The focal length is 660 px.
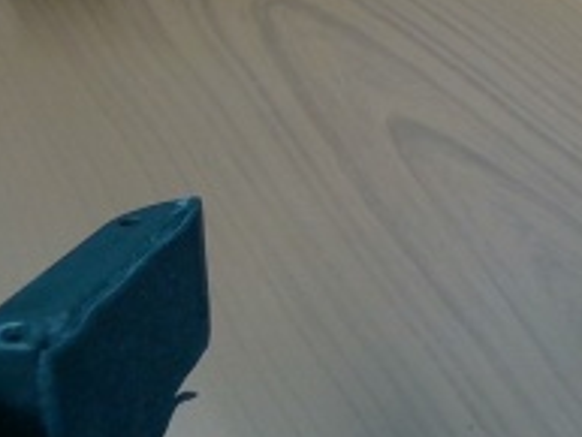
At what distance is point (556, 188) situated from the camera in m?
0.20

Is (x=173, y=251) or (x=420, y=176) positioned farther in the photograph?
(x=420, y=176)

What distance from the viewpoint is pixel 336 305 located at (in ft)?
0.63

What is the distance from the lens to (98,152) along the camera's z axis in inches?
10.05

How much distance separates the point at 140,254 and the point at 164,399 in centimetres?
1.8

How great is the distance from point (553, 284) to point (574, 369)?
0.086ft

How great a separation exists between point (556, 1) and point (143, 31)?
7.09 inches

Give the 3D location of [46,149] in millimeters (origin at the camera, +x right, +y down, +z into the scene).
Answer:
(-87, -26, 261)

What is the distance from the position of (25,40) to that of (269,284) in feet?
0.60

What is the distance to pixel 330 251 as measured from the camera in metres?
0.20

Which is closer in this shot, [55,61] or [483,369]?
[483,369]

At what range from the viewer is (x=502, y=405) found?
0.16 m

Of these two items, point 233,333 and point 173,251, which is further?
point 233,333

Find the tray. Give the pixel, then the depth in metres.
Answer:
[387, 146], 0.228 metres

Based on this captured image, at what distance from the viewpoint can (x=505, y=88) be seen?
0.23 m

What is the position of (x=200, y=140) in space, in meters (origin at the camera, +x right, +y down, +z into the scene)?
(-0.031, -0.029, 0.249)

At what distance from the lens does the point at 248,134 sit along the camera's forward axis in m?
0.24

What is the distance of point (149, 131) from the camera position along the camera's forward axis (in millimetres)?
257
